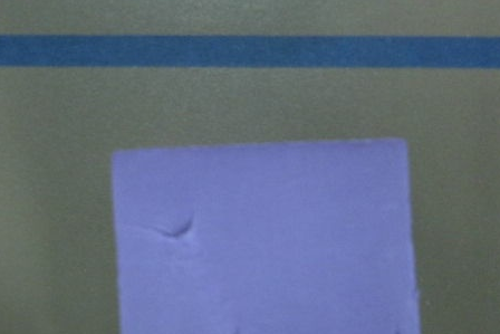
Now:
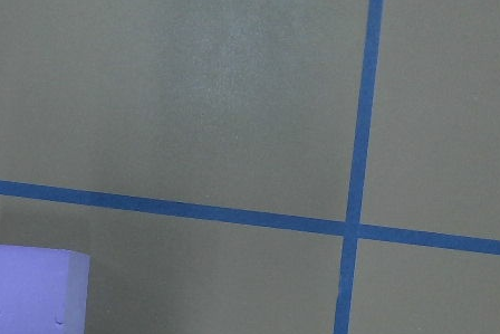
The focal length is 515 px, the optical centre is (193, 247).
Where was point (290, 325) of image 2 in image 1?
out of view
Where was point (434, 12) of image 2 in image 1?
out of view
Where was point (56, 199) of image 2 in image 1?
[238, 62]
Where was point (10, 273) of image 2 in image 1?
[250, 221]
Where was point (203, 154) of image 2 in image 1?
out of view
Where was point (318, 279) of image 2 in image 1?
out of view
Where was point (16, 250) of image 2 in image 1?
[256, 156]
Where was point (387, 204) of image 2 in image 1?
out of view
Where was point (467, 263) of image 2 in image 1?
out of view
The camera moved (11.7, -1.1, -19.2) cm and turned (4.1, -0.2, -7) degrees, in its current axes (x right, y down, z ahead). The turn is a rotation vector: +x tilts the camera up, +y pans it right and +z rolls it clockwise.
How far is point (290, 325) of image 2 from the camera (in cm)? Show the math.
In image 1: out of view, so can't triangulate
Estimated depth ≈ 35.5 cm
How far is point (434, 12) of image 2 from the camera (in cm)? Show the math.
In image 1: out of view, so can't triangulate
Estimated depth ≈ 37.0 cm
